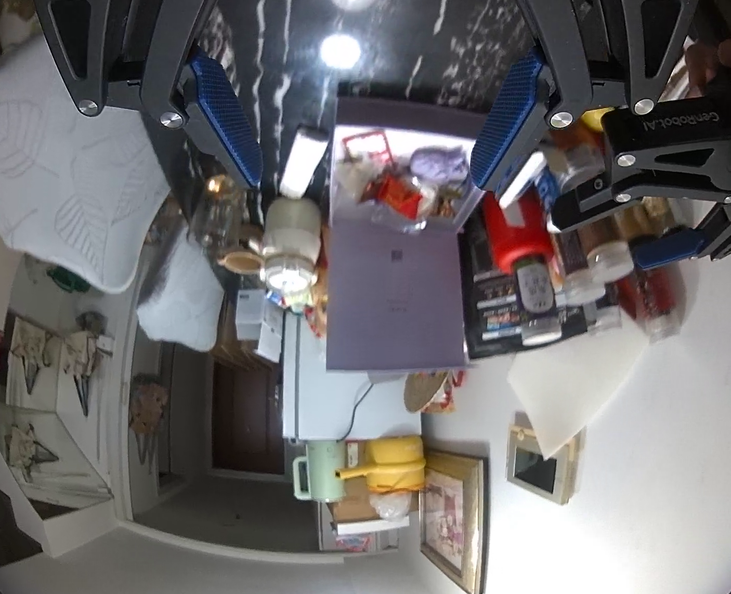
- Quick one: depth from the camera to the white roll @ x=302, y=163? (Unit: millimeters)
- Roughly 420 millimetres.
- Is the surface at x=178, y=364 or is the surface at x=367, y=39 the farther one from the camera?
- The surface at x=178, y=364.
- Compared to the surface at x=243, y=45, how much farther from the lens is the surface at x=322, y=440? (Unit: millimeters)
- Roughly 810 millimetres.
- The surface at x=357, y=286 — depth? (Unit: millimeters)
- Roughly 502 millimetres.
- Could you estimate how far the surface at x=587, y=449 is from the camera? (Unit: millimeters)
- Roughly 455 millimetres.
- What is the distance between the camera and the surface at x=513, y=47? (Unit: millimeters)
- Roughly 248 millimetres.
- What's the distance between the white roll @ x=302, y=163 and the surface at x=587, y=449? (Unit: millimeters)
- Roughly 710 millimetres.
